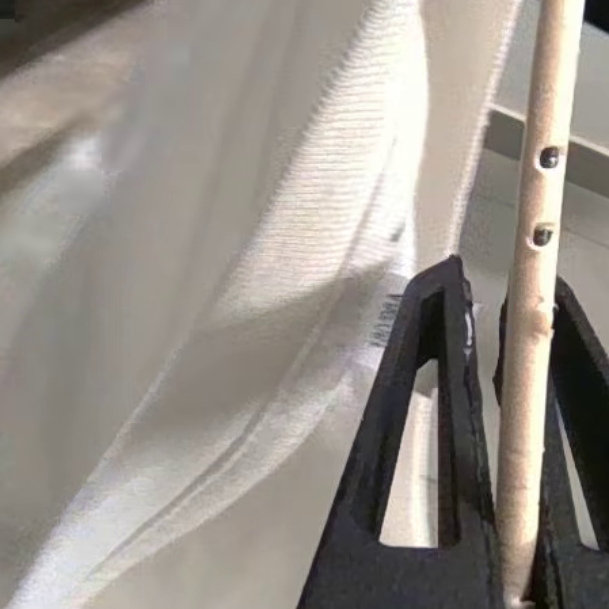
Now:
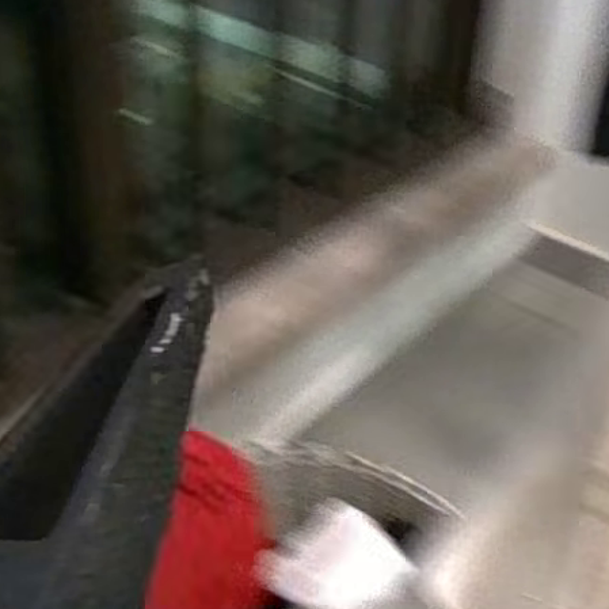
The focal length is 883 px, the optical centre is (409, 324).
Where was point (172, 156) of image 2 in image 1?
out of view
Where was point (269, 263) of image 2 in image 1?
[11, 61]
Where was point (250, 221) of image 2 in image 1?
out of view
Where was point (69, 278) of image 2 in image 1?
out of view
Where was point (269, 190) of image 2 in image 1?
out of view
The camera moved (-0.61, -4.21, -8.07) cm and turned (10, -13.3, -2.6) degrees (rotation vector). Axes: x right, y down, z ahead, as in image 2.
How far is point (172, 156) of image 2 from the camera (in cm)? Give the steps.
Same point in image 1: out of view, so can't triangulate
Depth ≈ 94.0 cm
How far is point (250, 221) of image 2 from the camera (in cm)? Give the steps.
Same point in image 1: out of view, so can't triangulate
Depth ≈ 107.4 cm
